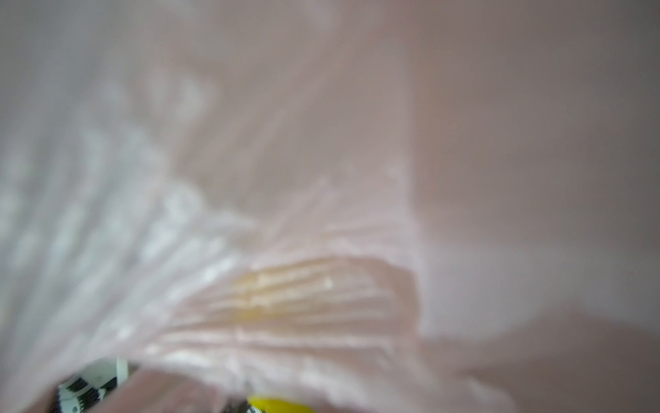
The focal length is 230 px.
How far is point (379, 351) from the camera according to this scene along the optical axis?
0.22 m

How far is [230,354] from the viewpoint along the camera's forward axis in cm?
21.4

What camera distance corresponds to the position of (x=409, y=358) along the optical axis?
0.21 meters

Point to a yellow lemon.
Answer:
(278, 403)

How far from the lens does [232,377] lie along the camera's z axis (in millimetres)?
72

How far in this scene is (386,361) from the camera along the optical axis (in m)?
0.08

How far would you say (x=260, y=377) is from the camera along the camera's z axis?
211 millimetres

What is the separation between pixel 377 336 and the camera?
225 millimetres
